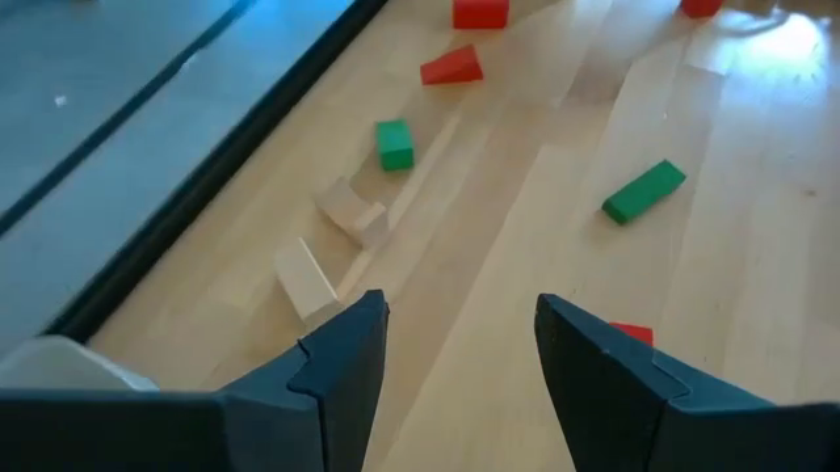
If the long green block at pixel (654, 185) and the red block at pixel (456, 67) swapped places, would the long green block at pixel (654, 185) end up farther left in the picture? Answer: Yes.
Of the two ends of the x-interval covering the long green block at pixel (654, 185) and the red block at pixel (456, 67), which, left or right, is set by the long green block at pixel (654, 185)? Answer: Right.
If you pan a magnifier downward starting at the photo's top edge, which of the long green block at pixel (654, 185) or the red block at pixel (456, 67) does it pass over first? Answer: The red block.
